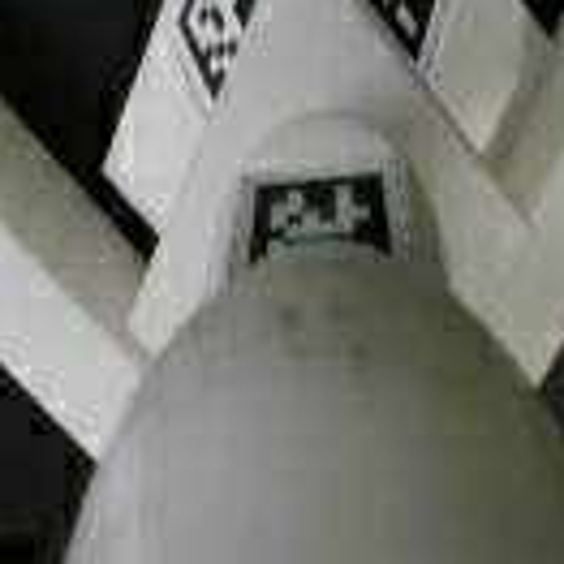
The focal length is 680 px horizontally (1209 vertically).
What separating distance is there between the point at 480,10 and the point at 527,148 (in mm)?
24

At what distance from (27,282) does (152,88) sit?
4.4 centimetres

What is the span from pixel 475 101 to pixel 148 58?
0.086 meters

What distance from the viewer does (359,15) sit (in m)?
0.121

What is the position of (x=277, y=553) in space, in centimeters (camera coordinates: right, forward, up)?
(0.0, 6.2, -1.4)

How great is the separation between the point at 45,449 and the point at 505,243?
0.158 meters

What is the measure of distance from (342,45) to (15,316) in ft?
0.346

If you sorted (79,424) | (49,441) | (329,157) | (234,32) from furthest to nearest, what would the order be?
1. (49,441)
2. (79,424)
3. (234,32)
4. (329,157)

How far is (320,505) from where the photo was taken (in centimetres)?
6.2

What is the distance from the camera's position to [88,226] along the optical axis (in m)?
0.195

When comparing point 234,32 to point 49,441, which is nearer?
point 234,32

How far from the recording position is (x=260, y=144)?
127 millimetres

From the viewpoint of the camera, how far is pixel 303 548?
6.1 cm

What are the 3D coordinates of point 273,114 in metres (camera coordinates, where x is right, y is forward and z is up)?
(-0.002, 0.126, 0.018)

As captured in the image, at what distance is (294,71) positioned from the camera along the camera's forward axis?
4.88 inches

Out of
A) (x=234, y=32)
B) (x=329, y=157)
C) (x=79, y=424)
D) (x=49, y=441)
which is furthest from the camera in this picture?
(x=49, y=441)

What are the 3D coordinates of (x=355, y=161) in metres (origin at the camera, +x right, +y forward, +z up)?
(0.013, 0.116, 0.012)

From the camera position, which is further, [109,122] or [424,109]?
[109,122]

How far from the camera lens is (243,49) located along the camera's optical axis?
4.88 inches

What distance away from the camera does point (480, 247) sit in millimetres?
130

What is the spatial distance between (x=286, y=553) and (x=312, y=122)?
0.227 ft

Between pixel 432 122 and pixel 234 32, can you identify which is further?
pixel 234 32

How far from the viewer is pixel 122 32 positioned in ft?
0.618
